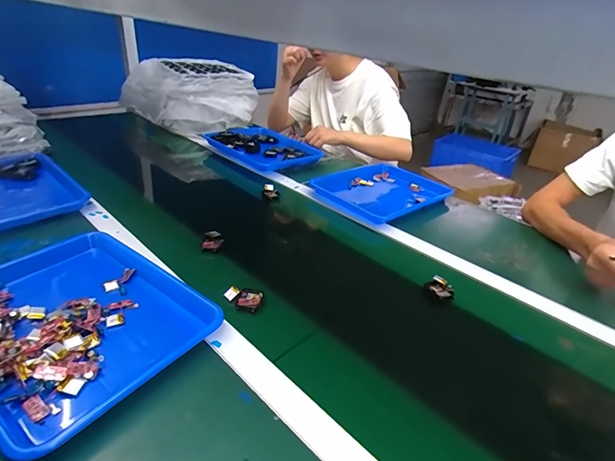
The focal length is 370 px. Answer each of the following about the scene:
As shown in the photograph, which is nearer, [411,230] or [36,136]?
[411,230]

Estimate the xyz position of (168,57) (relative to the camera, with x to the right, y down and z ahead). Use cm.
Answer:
(-47.3, -58.6, 124.7)

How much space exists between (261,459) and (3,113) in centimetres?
97.3

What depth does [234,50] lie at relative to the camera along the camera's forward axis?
4.692 feet

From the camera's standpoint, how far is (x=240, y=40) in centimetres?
140.6

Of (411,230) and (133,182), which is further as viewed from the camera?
(133,182)

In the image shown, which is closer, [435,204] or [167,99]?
[435,204]

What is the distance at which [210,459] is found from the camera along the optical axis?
361 mm

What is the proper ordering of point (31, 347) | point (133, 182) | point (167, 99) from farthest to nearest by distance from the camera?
point (133, 182)
point (167, 99)
point (31, 347)

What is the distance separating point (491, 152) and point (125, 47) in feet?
7.507

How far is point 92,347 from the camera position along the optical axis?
451 millimetres

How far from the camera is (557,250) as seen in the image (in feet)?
2.494

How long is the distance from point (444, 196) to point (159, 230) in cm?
120.1

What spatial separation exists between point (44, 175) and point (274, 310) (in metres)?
0.722

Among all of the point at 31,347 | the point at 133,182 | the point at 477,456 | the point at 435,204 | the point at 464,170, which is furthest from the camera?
the point at 464,170

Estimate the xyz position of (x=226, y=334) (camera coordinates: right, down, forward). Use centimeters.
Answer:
(-11.0, 14.1, 49.7)

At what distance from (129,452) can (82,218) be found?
0.523 metres

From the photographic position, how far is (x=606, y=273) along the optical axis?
60.1 centimetres

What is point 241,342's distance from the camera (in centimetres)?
50.0

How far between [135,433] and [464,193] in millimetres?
2030

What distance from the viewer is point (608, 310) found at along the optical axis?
0.676 m

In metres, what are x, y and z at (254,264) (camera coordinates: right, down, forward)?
(-0.301, 0.192, 2.067)

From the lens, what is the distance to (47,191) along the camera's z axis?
90.6 centimetres
